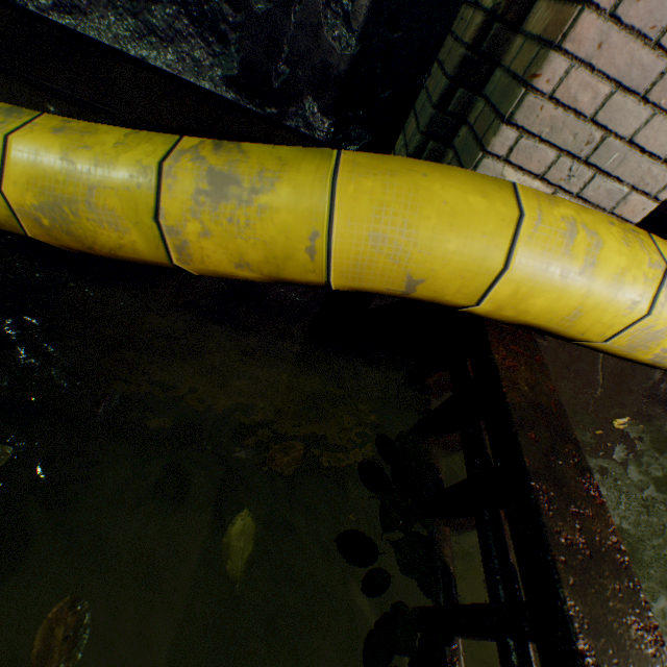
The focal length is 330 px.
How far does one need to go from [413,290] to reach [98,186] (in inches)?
37.3

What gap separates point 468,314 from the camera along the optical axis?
1273 millimetres

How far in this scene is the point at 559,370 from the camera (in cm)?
203

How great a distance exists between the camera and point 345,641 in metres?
1.09

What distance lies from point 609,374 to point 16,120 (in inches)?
121

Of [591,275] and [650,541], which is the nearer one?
[591,275]

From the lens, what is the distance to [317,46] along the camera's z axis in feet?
4.83

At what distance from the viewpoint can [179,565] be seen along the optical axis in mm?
1057

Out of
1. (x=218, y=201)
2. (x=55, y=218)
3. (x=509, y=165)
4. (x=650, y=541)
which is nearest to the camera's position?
(x=218, y=201)

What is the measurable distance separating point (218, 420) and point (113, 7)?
1823 millimetres

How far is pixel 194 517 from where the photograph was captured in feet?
3.77

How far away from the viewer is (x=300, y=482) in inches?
52.2

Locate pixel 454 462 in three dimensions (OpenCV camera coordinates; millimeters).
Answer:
(550, 583, 1510)

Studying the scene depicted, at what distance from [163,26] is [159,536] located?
206cm

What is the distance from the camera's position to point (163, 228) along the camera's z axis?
37.5 inches

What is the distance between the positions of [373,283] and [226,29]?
1396mm

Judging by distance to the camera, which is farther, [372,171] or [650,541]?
[650,541]

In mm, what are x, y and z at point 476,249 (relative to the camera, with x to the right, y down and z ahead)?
(392, -229, 912)

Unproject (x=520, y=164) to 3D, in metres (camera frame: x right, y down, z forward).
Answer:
(0.62, -0.56, 1.11)

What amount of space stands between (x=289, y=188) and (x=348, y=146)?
1070 mm

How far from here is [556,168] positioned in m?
1.11

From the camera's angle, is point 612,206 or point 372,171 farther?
point 612,206

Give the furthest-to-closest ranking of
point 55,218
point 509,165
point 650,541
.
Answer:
point 650,541
point 509,165
point 55,218
